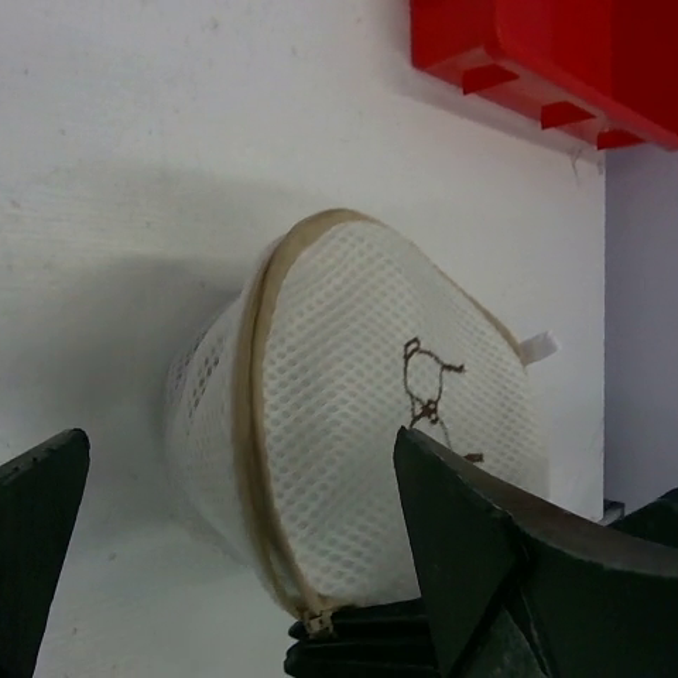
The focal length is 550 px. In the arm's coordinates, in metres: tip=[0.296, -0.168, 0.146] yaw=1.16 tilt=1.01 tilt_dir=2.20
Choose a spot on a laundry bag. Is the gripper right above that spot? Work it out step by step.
Laundry bag: at (349, 342)
Going straight down, the gripper lands at: (69, 390)
Error right in the picture ≈ 0.052 m
Error up in the picture ≈ 0.024 m
Picture right, in the arm's axes = (cos(yaw), sin(yaw)) = (cos(1.16), sin(1.16)) = (0.399, 0.917)
Picture up, in the arm's axes = (-sin(yaw), cos(yaw)) = (-0.917, 0.399)
Move = error right × picture right + error up × picture up = 0.052 × (0.399, 0.917) + 0.024 × (-0.917, 0.399) = (-0.001, 0.057) m
Goal = tip + move = (0.296, -0.168) + (-0.001, 0.057) = (0.295, -0.111) m
Distance to move = √((-0.001)² + 0.057²) = 0.057 m
Lined up (within 0.02 m)? 0.057 ≥ 0.02, so no
